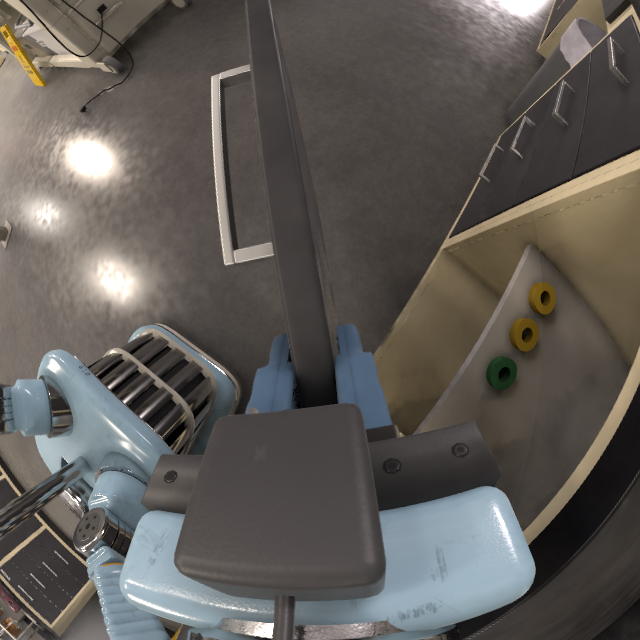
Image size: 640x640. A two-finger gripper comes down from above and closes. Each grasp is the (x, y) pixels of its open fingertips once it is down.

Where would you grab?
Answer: [[539, 276], [539, 319]]

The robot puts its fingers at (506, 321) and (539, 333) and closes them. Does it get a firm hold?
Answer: Yes

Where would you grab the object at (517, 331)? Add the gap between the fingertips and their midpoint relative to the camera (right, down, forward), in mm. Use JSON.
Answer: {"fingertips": [[517, 354], [526, 312]], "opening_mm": 80, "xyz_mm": [373, 26, 431]}

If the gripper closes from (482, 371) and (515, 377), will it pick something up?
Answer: Yes

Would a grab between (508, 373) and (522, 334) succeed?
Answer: No

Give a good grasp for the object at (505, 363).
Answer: [[490, 391], [509, 352]]

